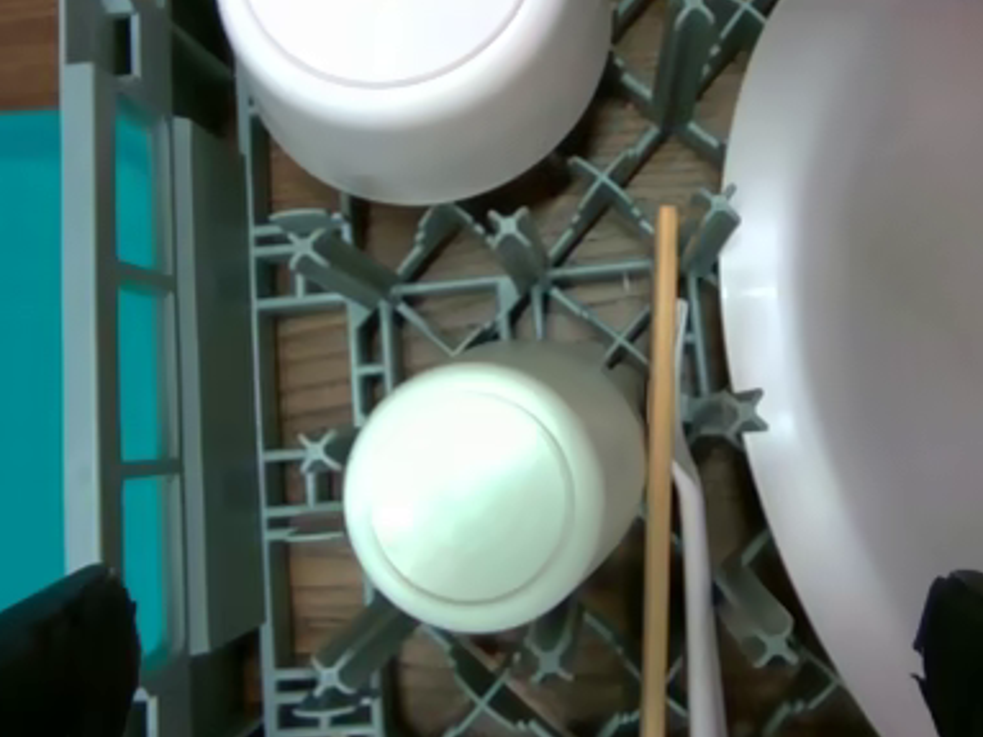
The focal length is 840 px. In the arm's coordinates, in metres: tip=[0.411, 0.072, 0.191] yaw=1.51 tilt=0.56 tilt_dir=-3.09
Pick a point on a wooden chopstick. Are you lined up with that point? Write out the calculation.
Wooden chopstick: pixel (666, 276)
Spot straight below the gripper: (557, 524)
Offset right in the image ~ 0.029 m
Offset up in the image ~ 0.064 m
Image right, in the arm's axes = (cos(yaw), sin(yaw)) = (cos(1.51), sin(1.51)) = (0.061, 0.998)
Image up, in the arm's axes = (-sin(yaw), cos(yaw)) = (-0.998, 0.061)
Move = offset right * image right + offset up * image up = 0.029 * (0.061, 0.998) + 0.064 * (-0.998, 0.061) = (-0.062, 0.033) m
Goal = tip + move = (0.411, 0.072) + (-0.062, 0.033) = (0.349, 0.105) m
Length of the move = sqrt((-0.062)**2 + 0.033**2) = 0.070 m
Lined up (within 0.02 m)? 0.070 >= 0.02, so no
